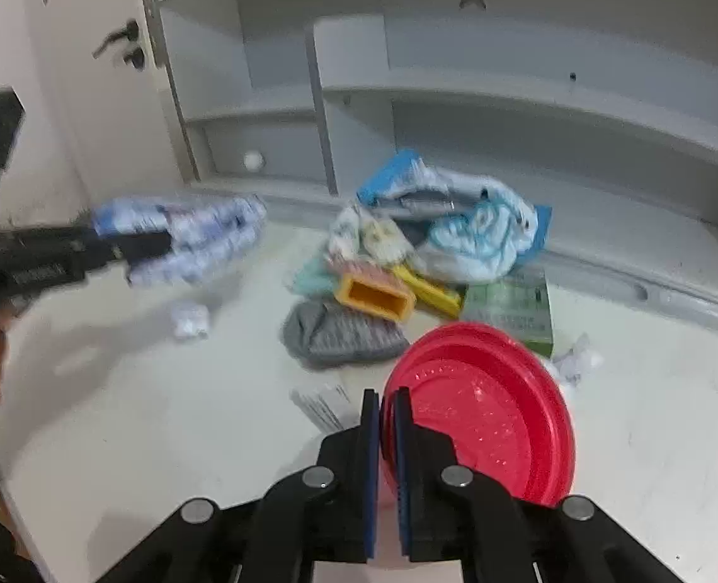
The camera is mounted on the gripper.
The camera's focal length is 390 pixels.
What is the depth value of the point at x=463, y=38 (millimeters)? 364
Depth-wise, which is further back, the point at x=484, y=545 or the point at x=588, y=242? point at x=588, y=242
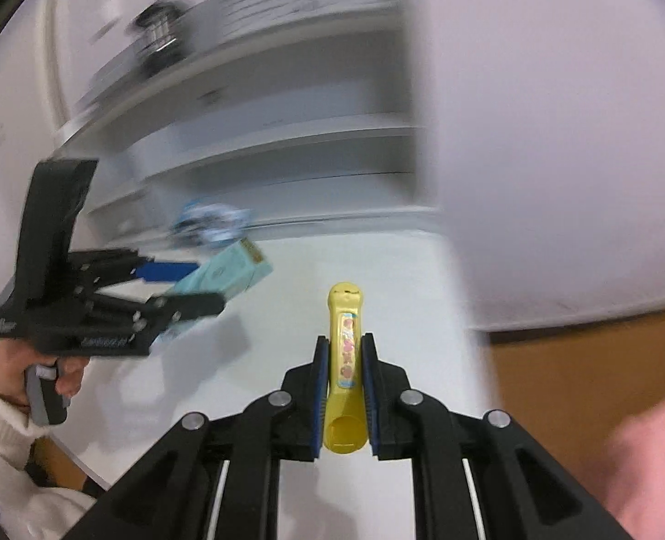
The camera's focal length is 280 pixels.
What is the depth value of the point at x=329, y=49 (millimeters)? 376
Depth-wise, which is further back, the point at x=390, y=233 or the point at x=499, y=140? point at x=499, y=140
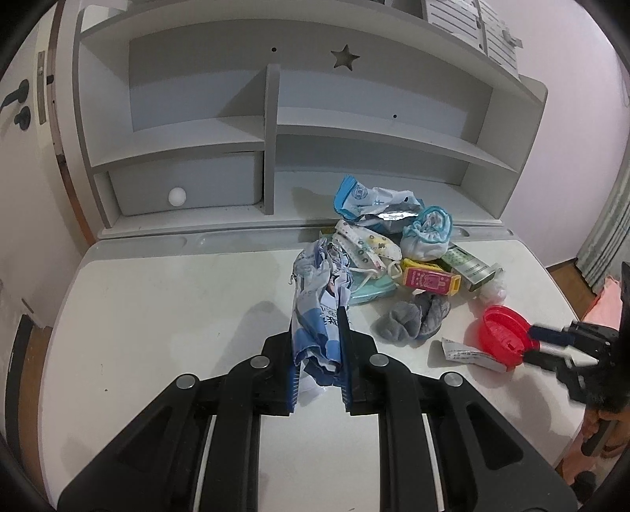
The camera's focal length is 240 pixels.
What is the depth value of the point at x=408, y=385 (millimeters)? 64
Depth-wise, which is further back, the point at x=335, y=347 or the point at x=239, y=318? point at x=239, y=318
